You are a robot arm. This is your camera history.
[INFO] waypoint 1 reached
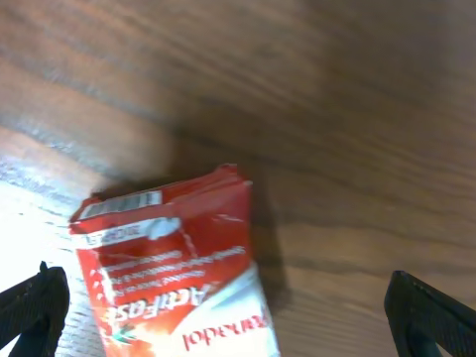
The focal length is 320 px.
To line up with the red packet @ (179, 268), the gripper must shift left.
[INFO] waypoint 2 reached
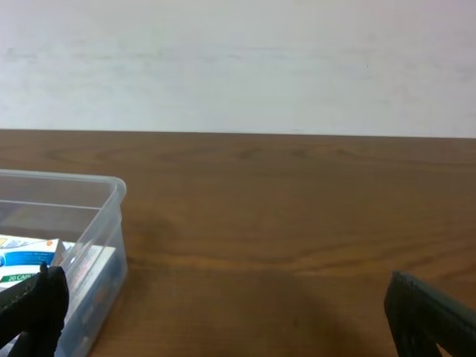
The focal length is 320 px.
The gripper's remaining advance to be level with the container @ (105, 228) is 15cm.
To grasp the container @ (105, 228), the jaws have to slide left.
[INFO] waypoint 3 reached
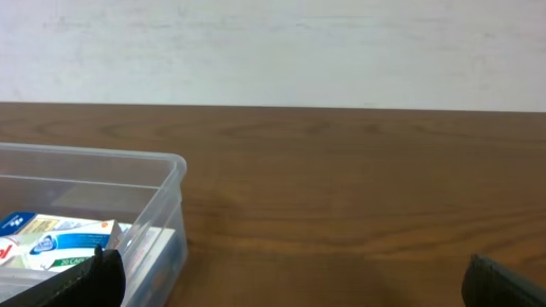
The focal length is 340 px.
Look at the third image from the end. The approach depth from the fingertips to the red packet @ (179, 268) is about 2cm.
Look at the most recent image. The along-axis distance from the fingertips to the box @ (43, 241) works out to 12cm.
